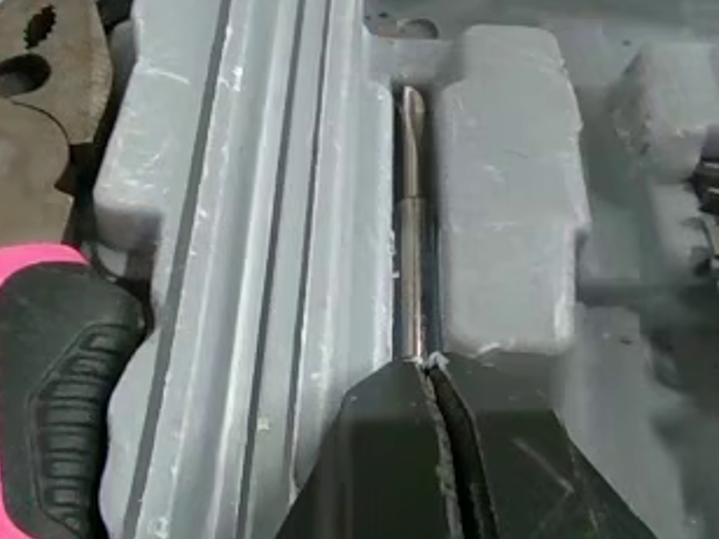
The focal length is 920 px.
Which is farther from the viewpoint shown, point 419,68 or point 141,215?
point 419,68

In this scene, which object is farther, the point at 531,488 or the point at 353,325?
the point at 353,325

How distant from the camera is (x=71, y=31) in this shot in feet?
0.450

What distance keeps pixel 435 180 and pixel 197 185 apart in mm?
33

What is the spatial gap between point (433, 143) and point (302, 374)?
45mm

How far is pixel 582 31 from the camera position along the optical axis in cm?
16.3

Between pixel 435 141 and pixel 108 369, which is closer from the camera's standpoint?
pixel 108 369

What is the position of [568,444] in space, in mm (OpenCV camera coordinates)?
(18, 15, 80)

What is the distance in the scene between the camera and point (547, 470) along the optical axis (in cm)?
7.6

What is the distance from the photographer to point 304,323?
0.350ft

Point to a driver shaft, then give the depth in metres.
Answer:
(412, 227), 0.123 metres

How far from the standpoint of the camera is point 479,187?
0.408 feet

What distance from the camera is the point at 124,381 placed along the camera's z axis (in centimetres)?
10.0

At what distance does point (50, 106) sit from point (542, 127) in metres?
0.069

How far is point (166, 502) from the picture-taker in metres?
0.089

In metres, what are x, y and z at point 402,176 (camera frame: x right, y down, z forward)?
(0.006, -0.013, 0.130)

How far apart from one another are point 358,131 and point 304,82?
0.011 m

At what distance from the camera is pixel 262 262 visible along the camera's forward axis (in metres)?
0.111
